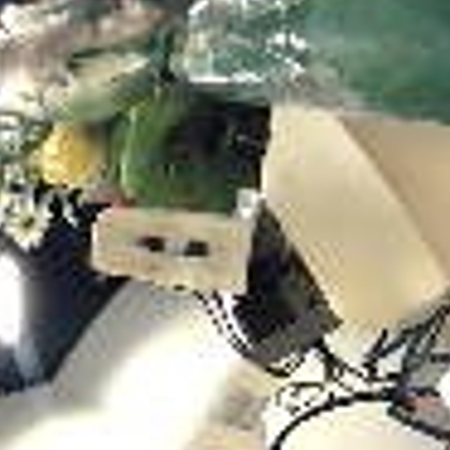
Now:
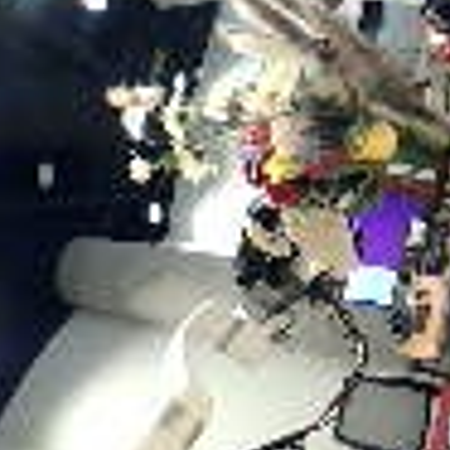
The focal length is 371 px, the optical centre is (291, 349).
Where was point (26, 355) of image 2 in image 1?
[84, 314]
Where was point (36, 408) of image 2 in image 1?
[93, 366]
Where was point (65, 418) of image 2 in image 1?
[123, 375]
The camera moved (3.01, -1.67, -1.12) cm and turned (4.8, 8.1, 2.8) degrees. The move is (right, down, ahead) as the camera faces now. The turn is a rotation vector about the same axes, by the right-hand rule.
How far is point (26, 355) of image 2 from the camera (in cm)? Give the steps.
In image 1: (84, 314)
Lens distortion: too large to triangulate
Depth ≈ 289.2 cm
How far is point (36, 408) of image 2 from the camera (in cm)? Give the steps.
In image 1: (93, 366)
Lens distortion: too large to triangulate
Depth ≈ 240.1 cm
